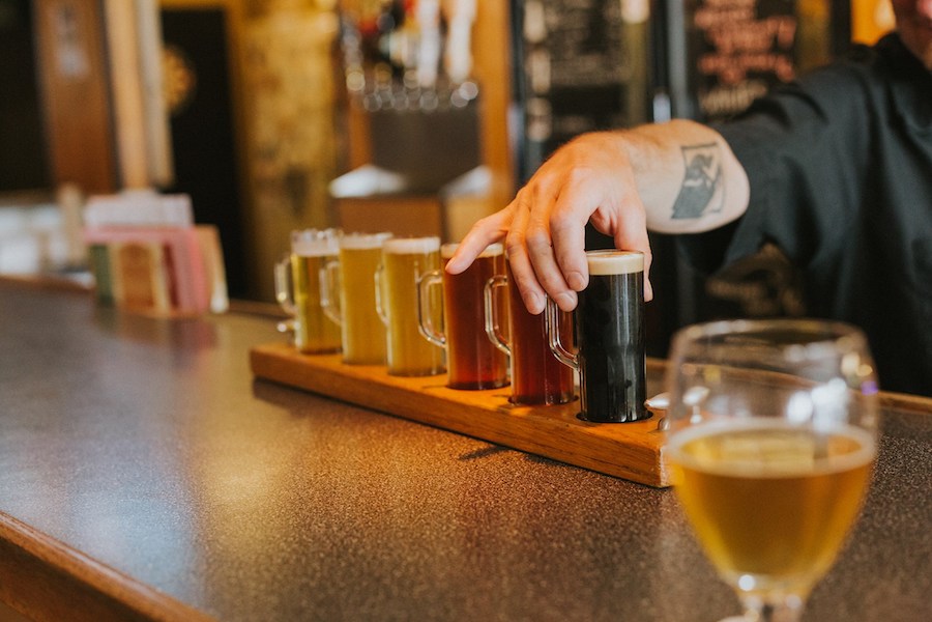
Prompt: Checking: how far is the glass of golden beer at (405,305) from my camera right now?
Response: roughly 1.24 m

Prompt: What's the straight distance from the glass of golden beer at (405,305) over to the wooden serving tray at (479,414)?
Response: roughly 0.14 m

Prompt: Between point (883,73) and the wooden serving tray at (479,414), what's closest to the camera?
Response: the wooden serving tray at (479,414)

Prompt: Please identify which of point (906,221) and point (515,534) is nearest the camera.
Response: point (515,534)

